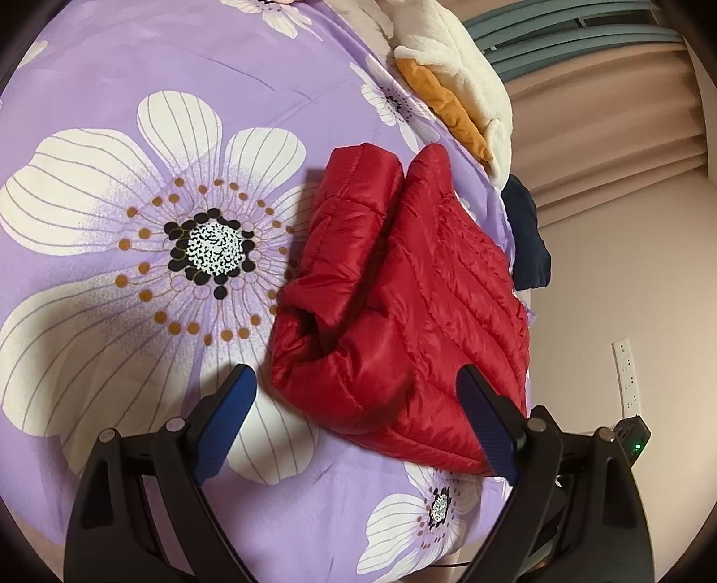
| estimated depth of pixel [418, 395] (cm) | 13 |
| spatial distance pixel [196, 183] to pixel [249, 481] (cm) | 16 |
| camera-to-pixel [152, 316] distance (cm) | 9 |
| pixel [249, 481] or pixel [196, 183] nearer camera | pixel [249, 481] |
